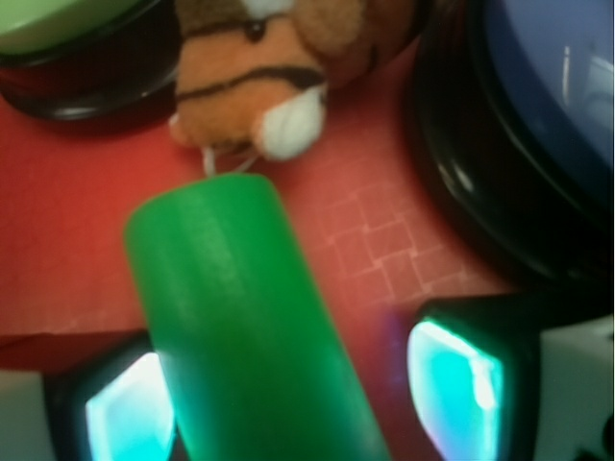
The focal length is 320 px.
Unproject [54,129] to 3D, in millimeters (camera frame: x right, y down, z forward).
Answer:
(-67, -30, 84)

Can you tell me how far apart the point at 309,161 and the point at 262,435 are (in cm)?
5.6

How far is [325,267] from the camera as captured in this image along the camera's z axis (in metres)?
0.070

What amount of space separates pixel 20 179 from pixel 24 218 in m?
0.012

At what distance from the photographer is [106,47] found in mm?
61

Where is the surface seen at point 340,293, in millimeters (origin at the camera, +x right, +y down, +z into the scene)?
(10, 13, 68)

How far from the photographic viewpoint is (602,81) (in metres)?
0.039

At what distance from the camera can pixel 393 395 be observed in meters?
0.063

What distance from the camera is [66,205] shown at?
7.9cm

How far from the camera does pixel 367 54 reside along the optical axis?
0.056 m

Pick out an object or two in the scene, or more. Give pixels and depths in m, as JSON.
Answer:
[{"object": "matte green cylinder block", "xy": [249, 327], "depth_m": 0.045}]

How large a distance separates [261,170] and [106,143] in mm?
43

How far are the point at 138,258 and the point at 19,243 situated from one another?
2.18 inches

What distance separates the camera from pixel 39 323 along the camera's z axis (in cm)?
7.4

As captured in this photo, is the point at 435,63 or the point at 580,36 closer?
the point at 580,36

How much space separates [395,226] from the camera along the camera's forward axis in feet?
0.230

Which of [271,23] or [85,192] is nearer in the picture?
[271,23]

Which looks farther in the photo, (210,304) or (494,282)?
(494,282)
